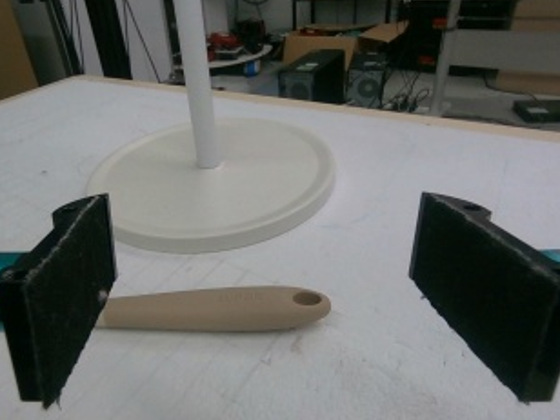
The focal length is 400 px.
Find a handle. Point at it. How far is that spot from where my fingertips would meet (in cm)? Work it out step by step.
Where the fingertips would meet: at (253, 224), depth ≈ 11.2 cm
Handle: at (244, 308), depth ≈ 19.5 cm
Ahead = object depth − fingertip depth = 19.5 − 11.2 = 8.3 cm
Right of the fingertips ≈ 0.2 cm
Down from the fingertips ≈ 4.6 cm
Straight-line distance = √(ahead² + right² + down²) = √(8.3² + 0.2² + 4.6²) = 9.5 cm
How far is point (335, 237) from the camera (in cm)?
25.7
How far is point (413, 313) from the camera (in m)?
0.20
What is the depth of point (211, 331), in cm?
20.3
